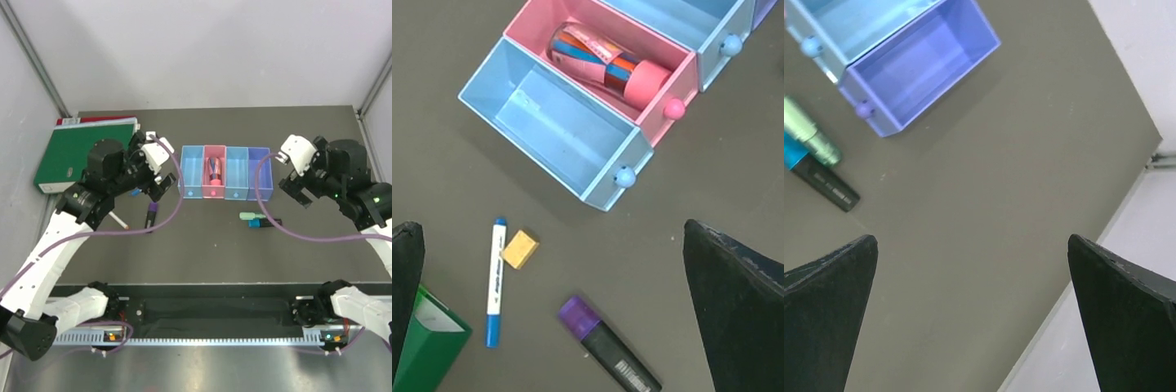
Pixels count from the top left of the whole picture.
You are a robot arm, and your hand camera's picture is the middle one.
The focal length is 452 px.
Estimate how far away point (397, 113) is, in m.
0.544
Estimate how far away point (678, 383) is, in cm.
37.2
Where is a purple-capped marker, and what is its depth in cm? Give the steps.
Location: (609, 349)
Edges: (598, 361), (621, 339)
Size in pixels = √((621 − 598)² + (361 − 339)²) = 32 px
Real size ≈ 2.6 cm
Distance = focal length × real size ÷ size in pixels = 452 × 2.6 ÷ 32 = 36.7 cm
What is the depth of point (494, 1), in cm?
53.7
